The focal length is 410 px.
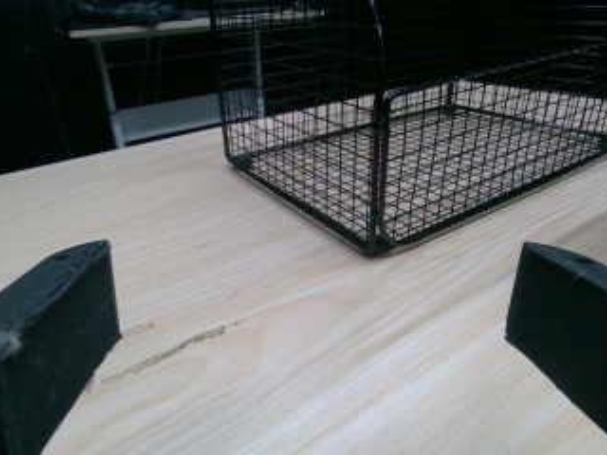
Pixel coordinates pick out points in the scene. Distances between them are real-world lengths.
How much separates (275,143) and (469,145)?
0.652 feet

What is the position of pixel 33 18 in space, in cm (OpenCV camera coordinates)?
(-93.4, -72.5, 134.9)

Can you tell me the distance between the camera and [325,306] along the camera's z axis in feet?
0.722

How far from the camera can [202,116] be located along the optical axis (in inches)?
64.04

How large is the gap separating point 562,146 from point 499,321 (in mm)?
282

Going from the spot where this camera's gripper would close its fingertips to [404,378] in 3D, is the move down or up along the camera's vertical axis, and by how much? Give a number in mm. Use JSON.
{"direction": "down", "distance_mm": 57}

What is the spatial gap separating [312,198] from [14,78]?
1573 mm

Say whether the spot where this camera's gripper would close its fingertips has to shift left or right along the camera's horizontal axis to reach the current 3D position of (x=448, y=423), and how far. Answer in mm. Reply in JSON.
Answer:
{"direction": "right", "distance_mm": 53}

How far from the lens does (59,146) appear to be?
1.546 m

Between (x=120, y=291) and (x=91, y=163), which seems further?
(x=91, y=163)

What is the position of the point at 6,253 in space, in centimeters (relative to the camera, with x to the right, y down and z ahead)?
(-20.8, 1.8, 27.3)

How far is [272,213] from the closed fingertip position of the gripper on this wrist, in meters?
0.205

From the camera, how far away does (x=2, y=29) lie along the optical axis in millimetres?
1328

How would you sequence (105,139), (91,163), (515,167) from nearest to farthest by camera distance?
(515,167) < (91,163) < (105,139)

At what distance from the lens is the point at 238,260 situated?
0.260 m

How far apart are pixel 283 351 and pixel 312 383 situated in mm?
23

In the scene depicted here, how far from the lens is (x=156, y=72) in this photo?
1.655 m

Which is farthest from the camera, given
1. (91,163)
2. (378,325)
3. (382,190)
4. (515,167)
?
(91,163)

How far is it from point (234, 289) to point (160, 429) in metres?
0.090

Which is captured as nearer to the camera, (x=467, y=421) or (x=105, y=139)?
(x=467, y=421)

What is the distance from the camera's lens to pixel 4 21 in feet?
4.332

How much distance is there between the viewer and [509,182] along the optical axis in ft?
1.137

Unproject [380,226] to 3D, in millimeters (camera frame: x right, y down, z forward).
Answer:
(45, -1, 250)

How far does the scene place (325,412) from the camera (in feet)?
0.538

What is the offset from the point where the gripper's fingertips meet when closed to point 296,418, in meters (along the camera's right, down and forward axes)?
(-0.004, 0.068, 0.048)

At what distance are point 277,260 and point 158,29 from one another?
143.0 cm

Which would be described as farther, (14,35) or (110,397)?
(14,35)
